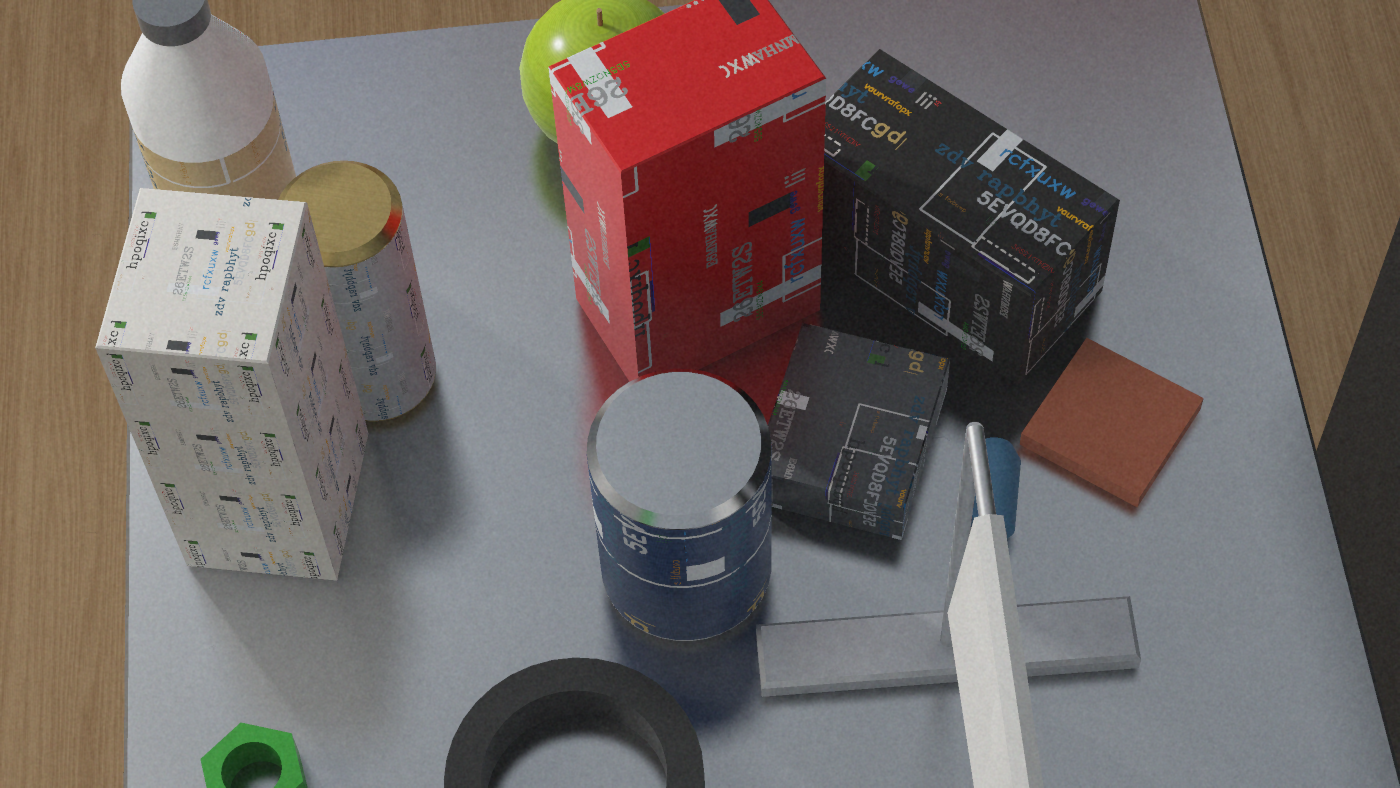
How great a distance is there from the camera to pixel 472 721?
3.558ft

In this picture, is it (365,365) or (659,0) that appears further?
(659,0)

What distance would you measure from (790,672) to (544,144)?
12.06 inches

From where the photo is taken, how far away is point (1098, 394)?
3.850ft

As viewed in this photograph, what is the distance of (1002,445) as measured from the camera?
114.8 cm

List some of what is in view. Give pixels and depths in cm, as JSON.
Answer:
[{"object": "tile", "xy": [1111, 421], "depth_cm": 116.6}, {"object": "box", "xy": [854, 429], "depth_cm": 114.6}]

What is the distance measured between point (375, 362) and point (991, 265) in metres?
0.269

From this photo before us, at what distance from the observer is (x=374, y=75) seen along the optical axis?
1.288m

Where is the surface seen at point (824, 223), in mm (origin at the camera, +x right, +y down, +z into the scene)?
(57, -78, 1204)

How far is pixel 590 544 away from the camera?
1.152m

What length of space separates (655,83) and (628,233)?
62 mm

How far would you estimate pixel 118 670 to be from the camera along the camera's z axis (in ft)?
6.423

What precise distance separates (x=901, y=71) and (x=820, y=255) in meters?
0.093

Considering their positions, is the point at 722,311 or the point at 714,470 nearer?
the point at 714,470

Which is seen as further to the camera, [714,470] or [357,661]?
[357,661]

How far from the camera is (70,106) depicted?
222.8 cm

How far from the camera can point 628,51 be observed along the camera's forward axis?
3.511ft

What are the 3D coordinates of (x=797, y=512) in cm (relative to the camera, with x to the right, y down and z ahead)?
(4.3, 5.2, 115.6)
